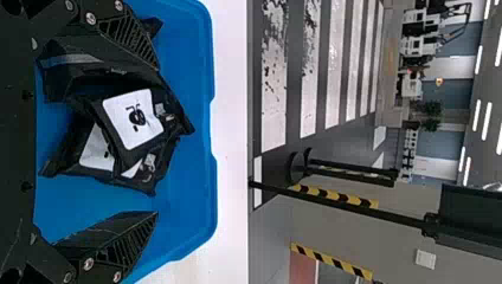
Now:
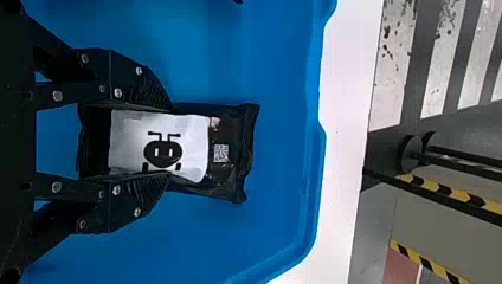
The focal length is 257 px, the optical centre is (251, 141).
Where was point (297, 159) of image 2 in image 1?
[202, 174]
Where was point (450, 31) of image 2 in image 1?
[311, 70]
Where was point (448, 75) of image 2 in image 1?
[315, 103]
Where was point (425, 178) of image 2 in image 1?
[309, 185]
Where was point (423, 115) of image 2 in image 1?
[302, 135]
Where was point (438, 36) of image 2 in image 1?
[304, 74]
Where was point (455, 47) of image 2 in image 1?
[316, 82]
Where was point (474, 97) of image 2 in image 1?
[334, 119]
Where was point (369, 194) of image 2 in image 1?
[269, 206]
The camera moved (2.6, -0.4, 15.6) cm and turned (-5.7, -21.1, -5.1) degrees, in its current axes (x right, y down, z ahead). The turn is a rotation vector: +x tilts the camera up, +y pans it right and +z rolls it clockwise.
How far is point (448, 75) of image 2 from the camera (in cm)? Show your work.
Match in image 1: (315, 103)
Lens distortion: small
Without the rotation = (315, 103) rotated by (5.7, 21.1, 5.1) degrees = (440, 78)
Disparity in x = 440 − 448 = -8 px, too small to triangulate
Depth ≈ 219.2 cm
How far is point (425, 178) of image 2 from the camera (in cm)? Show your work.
Match in image 1: (309, 185)
Lens distortion: small
Without the rotation = (309, 185) rotated by (5.7, 21.1, 5.1) degrees = (417, 174)
Disparity in x = 417 − 425 = -8 px, too small to triangulate
Depth ≈ 206.9 cm
